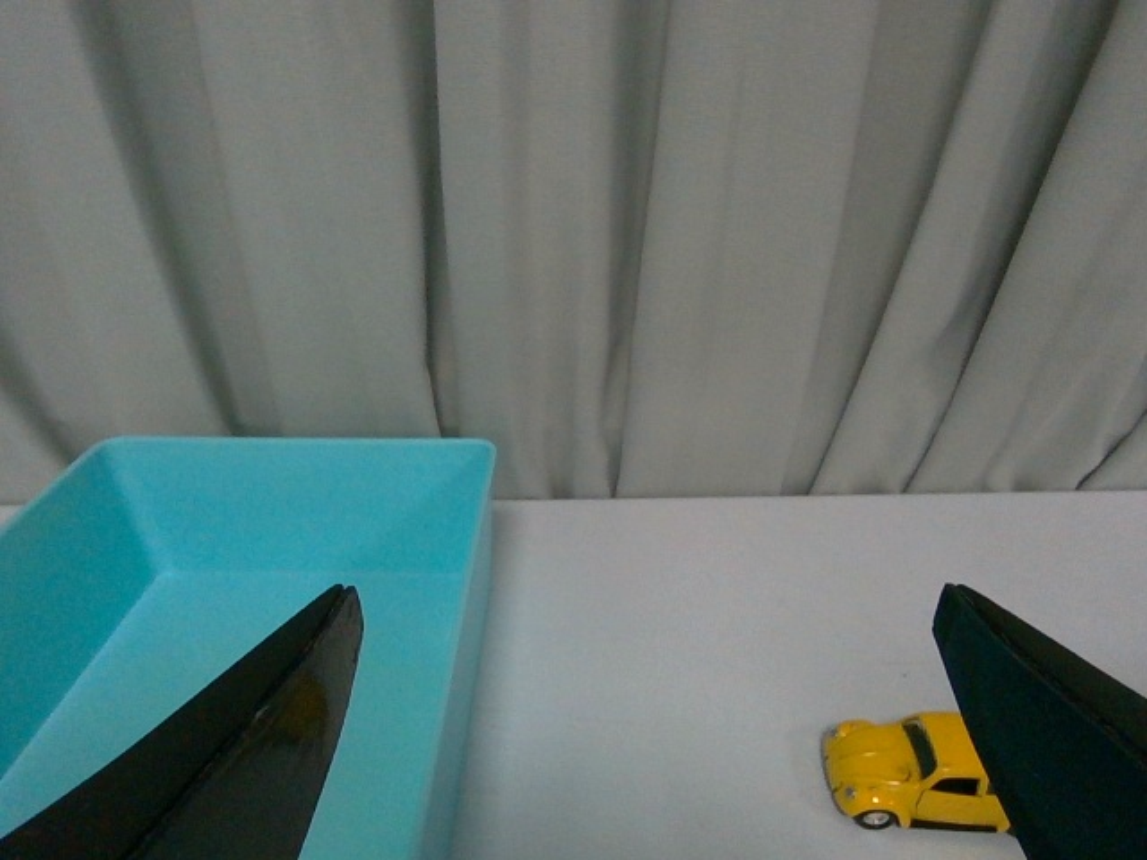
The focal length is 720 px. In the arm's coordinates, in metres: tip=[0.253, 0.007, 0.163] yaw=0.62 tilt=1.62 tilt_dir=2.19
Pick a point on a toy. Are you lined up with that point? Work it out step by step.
Toy: at (882, 789)
Going straight down, the gripper lands: below the picture
Error right in the picture ≈ 0.136 m
Error up in the picture ≈ 0.130 m
Picture right, in the arm's axes = (cos(yaw), sin(yaw)) = (cos(0.62), sin(0.62)) = (0.814, 0.581)
Picture up, in the arm's axes = (-sin(yaw), cos(yaw)) = (-0.581, 0.814)
Move = error right * picture right + error up * picture up = 0.136 * (0.814, 0.581) + 0.130 * (-0.581, 0.814) = (0.035, 0.185) m
New position = tip + move = (0.253, 0.007) + (0.035, 0.185) = (0.288, 0.192) m
Length of the move = sqrt(0.035^2 + 0.185^2) = 0.188 m
Lined up (within 0.02 m)? 0.188 >= 0.02, so no
